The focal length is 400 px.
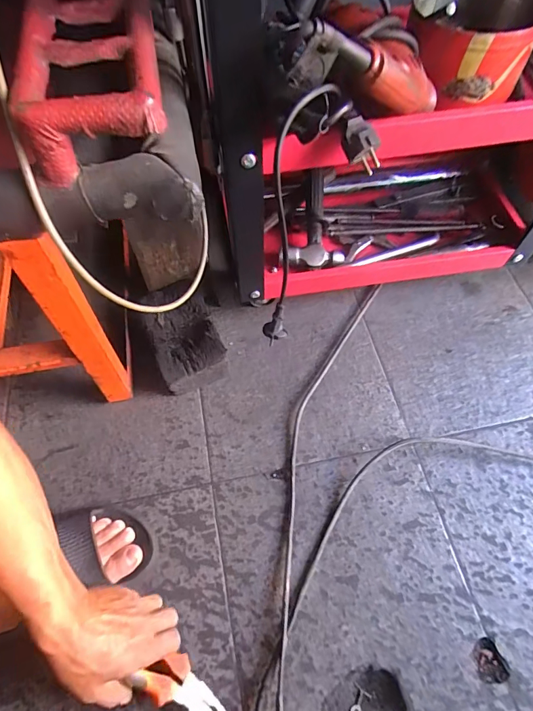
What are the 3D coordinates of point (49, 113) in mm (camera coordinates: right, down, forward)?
(-150, -167, 277)

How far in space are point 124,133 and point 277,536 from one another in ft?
1.588

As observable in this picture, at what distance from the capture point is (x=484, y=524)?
540 mm

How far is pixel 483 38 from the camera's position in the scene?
436 millimetres

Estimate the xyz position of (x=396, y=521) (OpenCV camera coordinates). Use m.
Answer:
(0.177, 0.227, 0.543)

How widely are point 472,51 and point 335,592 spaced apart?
65.0 cm

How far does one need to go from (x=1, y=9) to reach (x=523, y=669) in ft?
3.359

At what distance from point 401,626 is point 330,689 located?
10.9cm

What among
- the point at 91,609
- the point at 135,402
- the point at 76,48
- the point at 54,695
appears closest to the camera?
the point at 76,48

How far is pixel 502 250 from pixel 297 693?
0.682 metres

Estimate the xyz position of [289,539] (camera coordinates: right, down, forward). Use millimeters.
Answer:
(31, 243, 523)

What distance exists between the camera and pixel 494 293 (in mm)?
732

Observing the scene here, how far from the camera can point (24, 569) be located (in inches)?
13.31

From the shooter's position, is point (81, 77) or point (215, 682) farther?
point (215, 682)

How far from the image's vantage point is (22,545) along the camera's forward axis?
0.337m

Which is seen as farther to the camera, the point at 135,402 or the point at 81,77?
the point at 135,402

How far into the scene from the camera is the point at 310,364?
2.171 ft

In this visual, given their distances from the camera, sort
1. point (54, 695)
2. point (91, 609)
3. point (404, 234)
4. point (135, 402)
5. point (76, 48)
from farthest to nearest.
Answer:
point (404, 234) > point (135, 402) > point (54, 695) > point (91, 609) > point (76, 48)

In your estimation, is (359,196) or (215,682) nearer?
(215,682)

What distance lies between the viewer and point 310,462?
22.88 inches

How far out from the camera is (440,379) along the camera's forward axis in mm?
646

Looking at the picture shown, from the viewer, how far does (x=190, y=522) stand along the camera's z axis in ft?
1.777

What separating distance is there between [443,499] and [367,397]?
177 mm
